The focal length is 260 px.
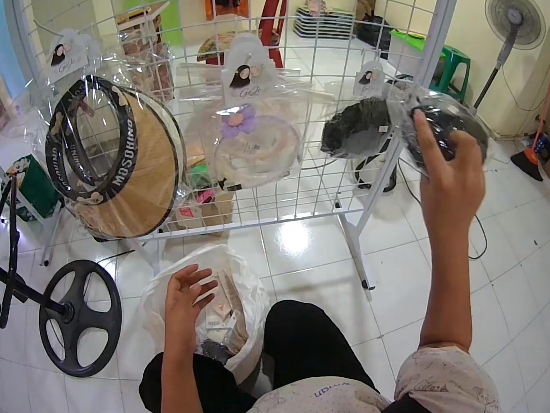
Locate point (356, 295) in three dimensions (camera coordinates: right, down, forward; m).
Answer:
(0.267, 0.292, 0.777)

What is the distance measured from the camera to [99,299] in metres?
0.73

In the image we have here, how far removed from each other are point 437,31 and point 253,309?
0.72 metres

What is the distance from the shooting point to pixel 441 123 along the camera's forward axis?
235mm

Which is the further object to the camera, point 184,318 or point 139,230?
point 139,230

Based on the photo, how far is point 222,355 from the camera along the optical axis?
0.60 meters

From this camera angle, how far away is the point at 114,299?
0.74 meters

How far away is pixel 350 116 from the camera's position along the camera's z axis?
40.5 cm

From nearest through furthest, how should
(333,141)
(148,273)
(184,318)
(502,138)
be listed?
1. (184,318)
2. (333,141)
3. (148,273)
4. (502,138)

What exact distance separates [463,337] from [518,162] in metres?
1.86

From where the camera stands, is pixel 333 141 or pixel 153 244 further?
pixel 153 244

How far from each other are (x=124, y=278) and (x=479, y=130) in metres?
1.06

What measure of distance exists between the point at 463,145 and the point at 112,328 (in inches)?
39.21

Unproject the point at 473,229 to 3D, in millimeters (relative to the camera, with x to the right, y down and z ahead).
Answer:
(889, 94, 891)

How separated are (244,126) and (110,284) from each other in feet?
2.80

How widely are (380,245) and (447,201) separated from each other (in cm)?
69.9

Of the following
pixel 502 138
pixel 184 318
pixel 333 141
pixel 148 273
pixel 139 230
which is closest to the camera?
pixel 184 318

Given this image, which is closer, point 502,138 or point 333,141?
point 333,141

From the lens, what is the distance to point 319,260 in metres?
0.87

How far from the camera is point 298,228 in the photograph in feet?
3.09

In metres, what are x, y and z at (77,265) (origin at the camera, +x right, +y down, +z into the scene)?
(-0.837, 0.234, 0.819)

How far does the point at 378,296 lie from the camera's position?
782 mm

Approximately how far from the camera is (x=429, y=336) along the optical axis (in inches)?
11.76
